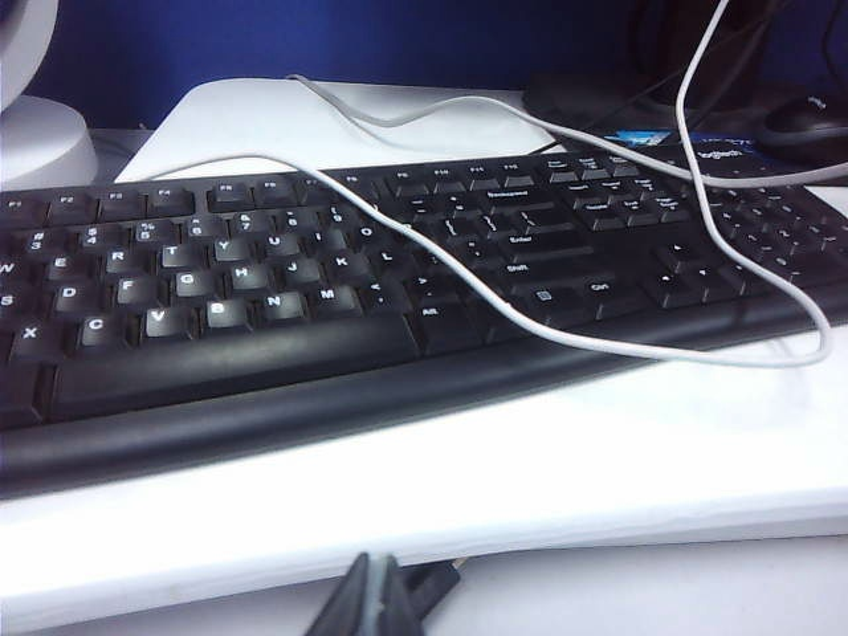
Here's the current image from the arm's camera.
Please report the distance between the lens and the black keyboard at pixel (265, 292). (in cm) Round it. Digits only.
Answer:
22
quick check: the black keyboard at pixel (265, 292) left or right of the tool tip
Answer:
left
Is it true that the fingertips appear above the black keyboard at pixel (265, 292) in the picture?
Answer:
no
